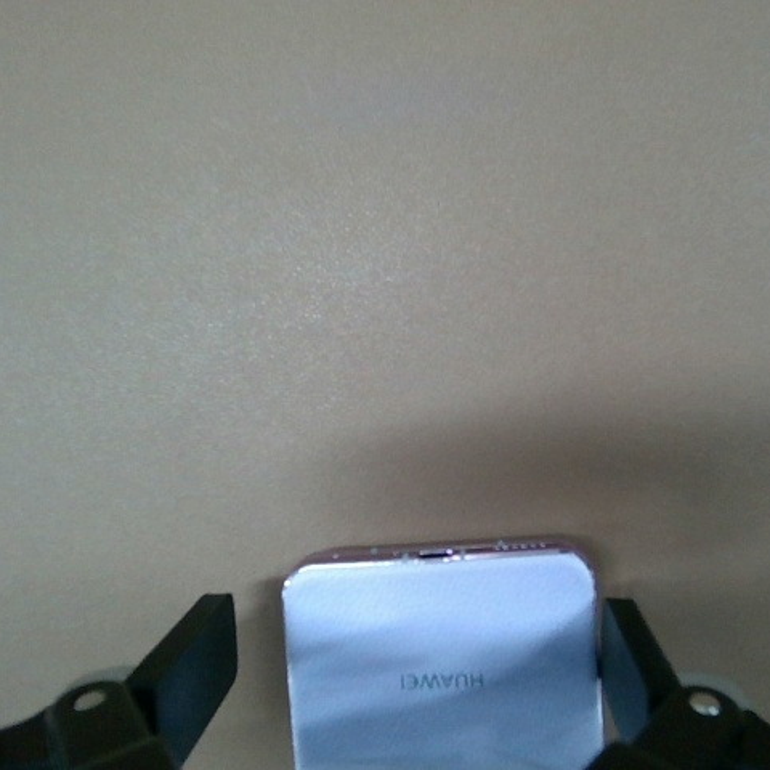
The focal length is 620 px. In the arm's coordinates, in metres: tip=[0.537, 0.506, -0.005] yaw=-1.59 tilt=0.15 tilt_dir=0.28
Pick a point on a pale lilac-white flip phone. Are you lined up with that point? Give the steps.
Pale lilac-white flip phone: pixel (446, 642)
Going straight down, the gripper lands at: (423, 613)
Error right in the picture ≈ 0.007 m
Error up in the picture ≈ 0.000 m
Picture right, in the arm's axes = (cos(yaw), sin(yaw)) = (cos(-1.59), sin(-1.59)) = (-0.019, -1.000)
Picture up, in the arm's axes = (-sin(yaw), cos(yaw)) = (1.000, -0.019)
Move = error right × picture right + error up × picture up = 0.007 × (-0.019, -1.000) + 0.000 × (1.000, -0.019) = (0.000, -0.007) m
Target = tip + move = (0.537, 0.506) + (0.000, -0.007) = (0.537, 0.499) m
Distance to move = √(0.000² + (-0.007)²) = 0.007 m
Lined up (within 0.02 m)? 0.007 < 0.02, so yes
